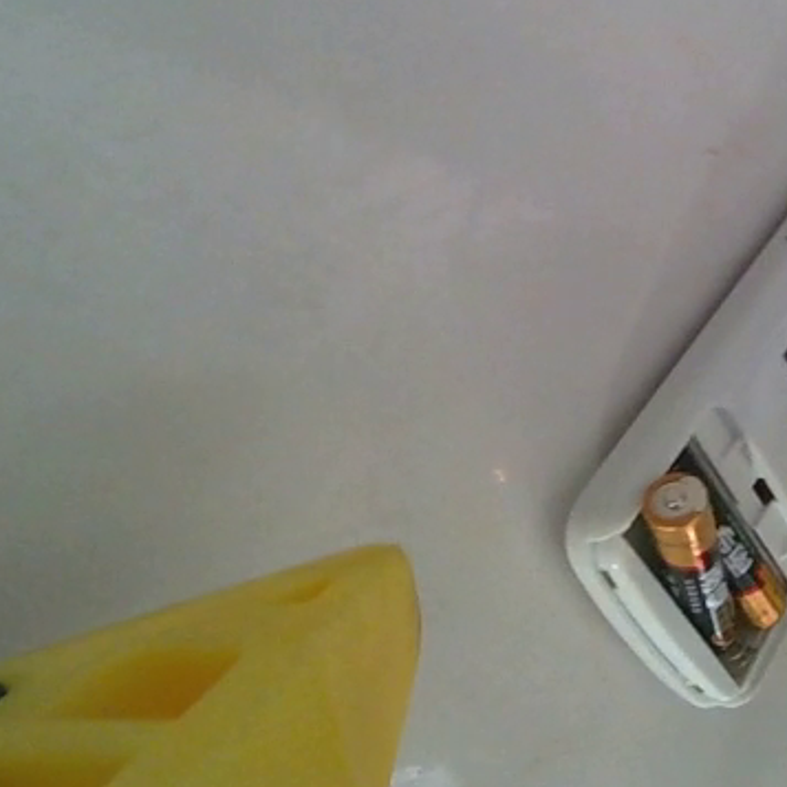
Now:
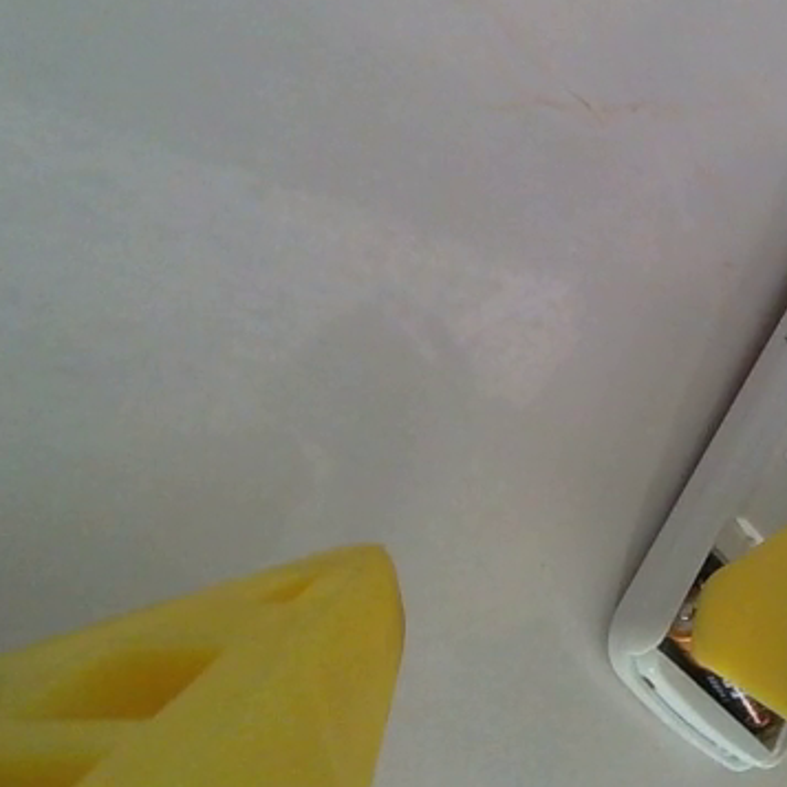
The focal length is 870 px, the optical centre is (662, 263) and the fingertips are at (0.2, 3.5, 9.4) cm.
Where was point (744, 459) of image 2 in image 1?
[735, 352]
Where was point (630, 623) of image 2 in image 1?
[593, 511]
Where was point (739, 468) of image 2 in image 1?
[729, 360]
